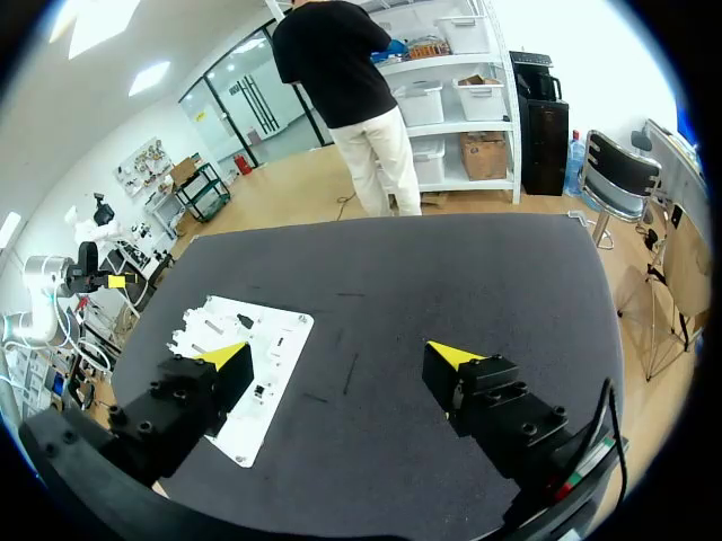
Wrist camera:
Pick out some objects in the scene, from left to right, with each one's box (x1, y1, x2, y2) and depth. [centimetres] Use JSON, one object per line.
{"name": "white perforated board", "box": [168, 296, 314, 468], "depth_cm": 31.8}
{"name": "brown cardboard box", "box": [169, 158, 196, 186], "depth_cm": 273.0}
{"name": "brown cardboard box", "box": [176, 211, 195, 237], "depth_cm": 317.6}
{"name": "red fire extinguisher", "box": [234, 154, 253, 176], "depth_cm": 348.7}
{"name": "white plastic bin", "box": [393, 81, 444, 126], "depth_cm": 103.2}
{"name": "white metal shelf", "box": [407, 103, 513, 138], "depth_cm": 105.6}
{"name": "white plastic bin", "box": [412, 139, 446, 185], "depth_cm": 126.9}
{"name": "white plastic bin", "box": [452, 79, 508, 121], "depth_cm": 86.8}
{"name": "brown cardboard box", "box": [460, 132, 507, 180], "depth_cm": 111.5}

